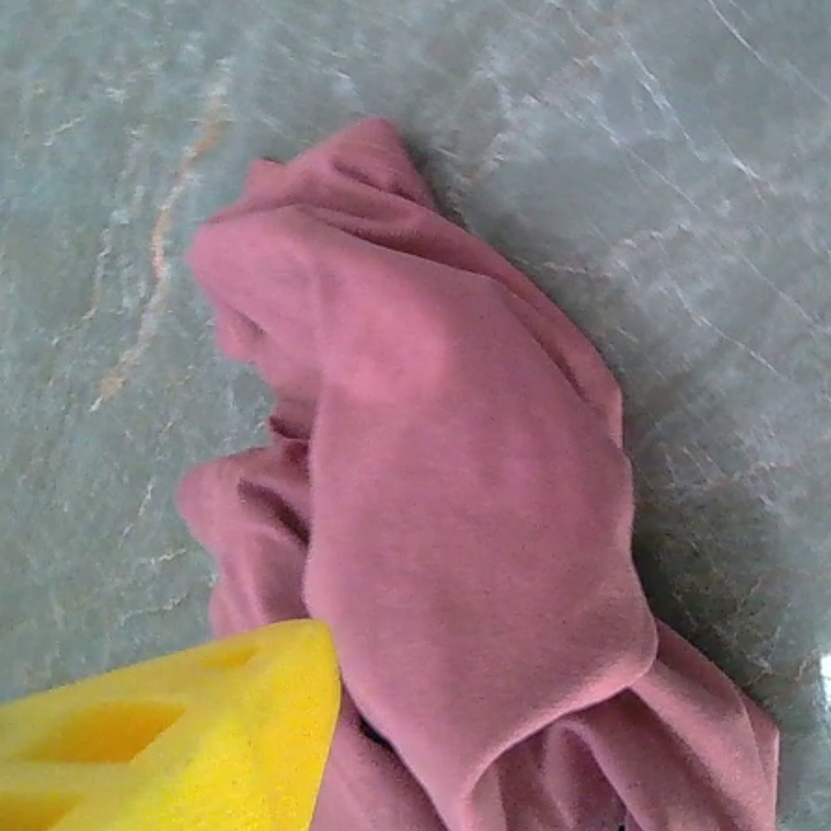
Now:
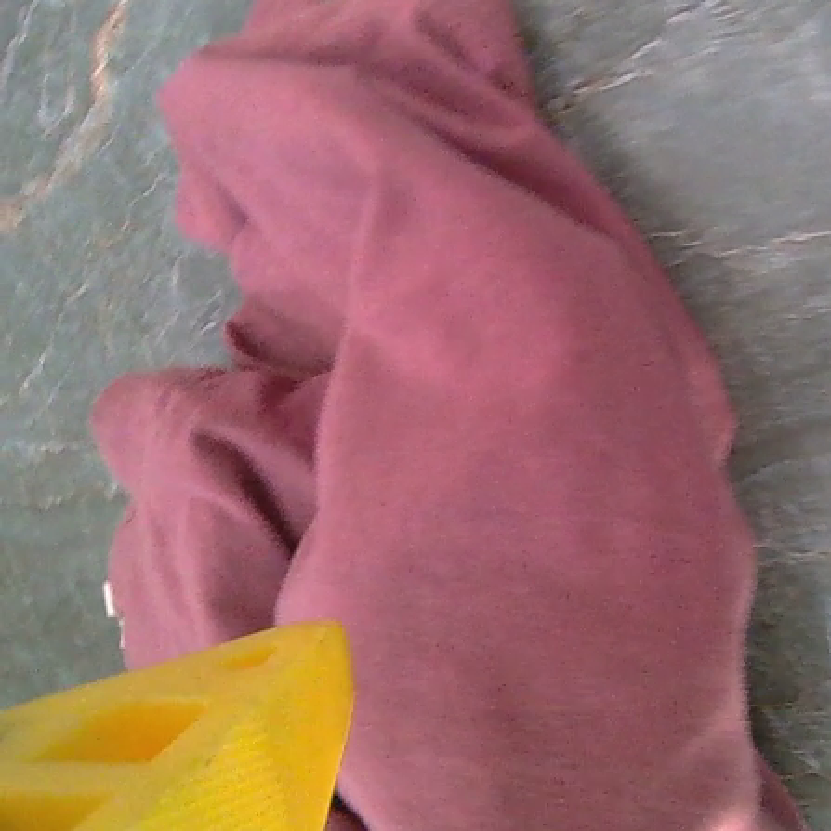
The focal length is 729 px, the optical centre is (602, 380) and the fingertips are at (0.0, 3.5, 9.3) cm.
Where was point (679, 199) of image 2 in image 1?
[547, 238]
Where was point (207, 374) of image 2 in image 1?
[251, 450]
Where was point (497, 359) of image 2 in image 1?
[408, 367]
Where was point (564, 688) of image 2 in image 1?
[486, 582]
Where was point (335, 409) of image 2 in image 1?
[319, 436]
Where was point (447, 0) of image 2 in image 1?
[348, 146]
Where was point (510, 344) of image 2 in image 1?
[414, 355]
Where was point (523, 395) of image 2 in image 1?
[427, 386]
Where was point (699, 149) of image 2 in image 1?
[550, 200]
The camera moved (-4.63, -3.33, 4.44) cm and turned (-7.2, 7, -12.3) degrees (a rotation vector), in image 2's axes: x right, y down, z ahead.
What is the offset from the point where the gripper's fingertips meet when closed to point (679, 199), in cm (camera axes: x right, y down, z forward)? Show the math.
Same point in image 1: (547, 238)
Lens distortion: small
Without the rotation = (547, 238) rotated by (7.2, -7, 12.3) degrees = (497, 119)
Disparity in x = 497 - 679 = -182 px
Pixels from centre = 497 - 602 = -105 px
Depth = (focal length × move right - pixels from centre × move ahead) / disparity = (729 × (-4.63) - (-105) × 4.44) / (-182) = (-3375.27 - (-466.2)) / (-182) = -2909.07 / (-182) = 16.0 cm
Right of the camera = (x - centre x) × depth / focal length = (679 - 602) × 16.0 / 729 = 1.7 cm
Down from the camera = (y - centre y) × depth / focal length = (199 - 380) × 16.0 / 729 = -4.0 cm
Offset = (right, down, depth) - fingertips = (1.7, -4.0, 16.0) - (0.0, 3.5, 9.3) = (1.7, -7.5, 6.7) cm
Between the fingers? no
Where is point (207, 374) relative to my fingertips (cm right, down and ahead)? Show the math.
Same point in image 1: (251, 450)
Lens distortion: small
Without the rotation = (251, 450) rotated by (7.2, -7, 12.3) degrees = (136, 268)
Disparity in y = 268 - 374 = -106 px
Pixels from centre = 268 - 380 = -112 px
Depth = (focal length × move down - pixels from centre × move ahead) / disparity = (729 × (-3.33) - (-112) × 4.44) / (-106) = (-2427.57 - (-497.28)) / (-106) = -1930.29 / (-106) = 18.2 cm
Right of the camera = (x - centre x) × depth / focal length = (207 - 602) × 18.2 / 729 = -9.9 cm
Down from the camera = (y - centre y) × depth / focal length = (374 - 380) × 18.2 / 729 = -0.1 cm
Offset = (right, down, depth) - fingertips = (-9.9, -0.1, 18.2) - (0.0, 3.5, 9.3) = (-9.9, -3.6, 8.9) cm
Between the fingers? no
